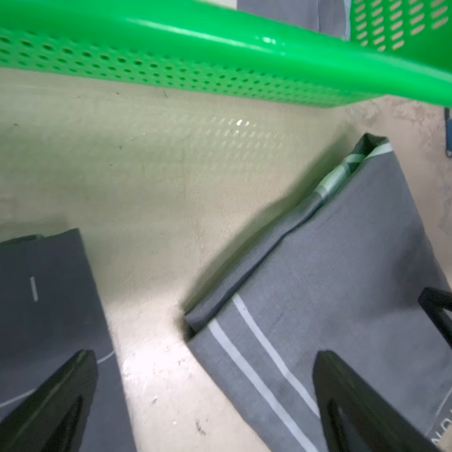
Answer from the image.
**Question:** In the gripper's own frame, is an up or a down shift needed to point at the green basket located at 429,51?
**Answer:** up

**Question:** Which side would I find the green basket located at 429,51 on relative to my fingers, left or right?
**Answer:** right

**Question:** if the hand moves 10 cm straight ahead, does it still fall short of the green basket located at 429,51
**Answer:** yes

